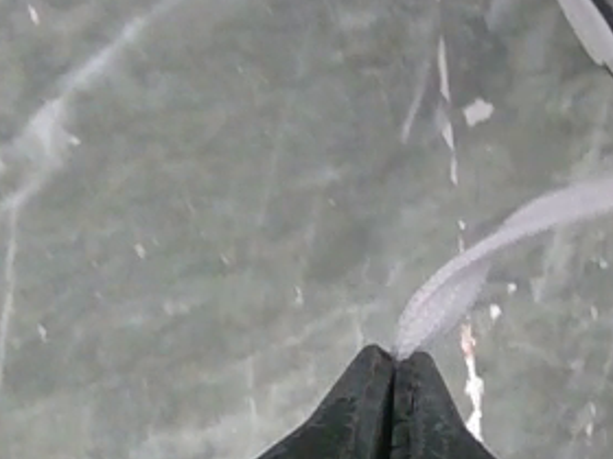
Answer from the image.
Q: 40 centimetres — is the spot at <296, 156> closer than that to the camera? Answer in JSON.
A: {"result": true}
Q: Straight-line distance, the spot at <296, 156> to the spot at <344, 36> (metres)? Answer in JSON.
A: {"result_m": 0.037}
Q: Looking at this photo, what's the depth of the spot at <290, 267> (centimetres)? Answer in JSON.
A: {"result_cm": 28.2}
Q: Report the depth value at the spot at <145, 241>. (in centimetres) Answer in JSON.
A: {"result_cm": 28.2}
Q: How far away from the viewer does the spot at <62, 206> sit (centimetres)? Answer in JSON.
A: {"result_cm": 28.1}
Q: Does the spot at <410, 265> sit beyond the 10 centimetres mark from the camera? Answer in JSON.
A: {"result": true}
